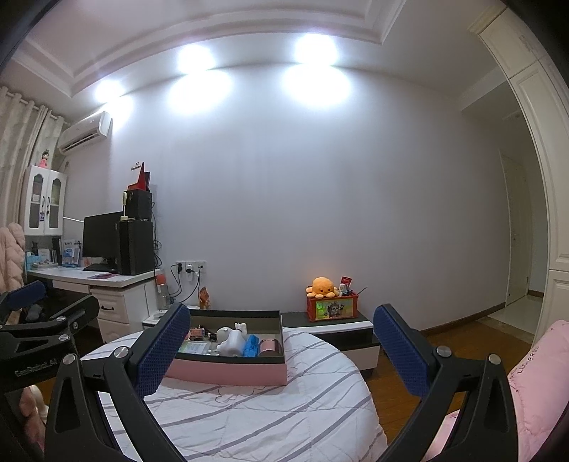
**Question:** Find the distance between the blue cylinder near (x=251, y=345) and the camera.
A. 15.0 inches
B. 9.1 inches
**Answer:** A

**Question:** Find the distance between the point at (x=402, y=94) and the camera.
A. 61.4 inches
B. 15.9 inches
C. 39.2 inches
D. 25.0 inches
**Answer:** A

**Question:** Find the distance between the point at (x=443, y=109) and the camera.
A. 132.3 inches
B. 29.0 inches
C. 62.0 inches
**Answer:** C

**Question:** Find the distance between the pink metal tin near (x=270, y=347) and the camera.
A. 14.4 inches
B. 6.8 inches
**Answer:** A

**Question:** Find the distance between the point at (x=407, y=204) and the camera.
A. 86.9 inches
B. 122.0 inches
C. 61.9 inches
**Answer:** C

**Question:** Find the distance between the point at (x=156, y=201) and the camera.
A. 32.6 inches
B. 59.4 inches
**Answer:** B

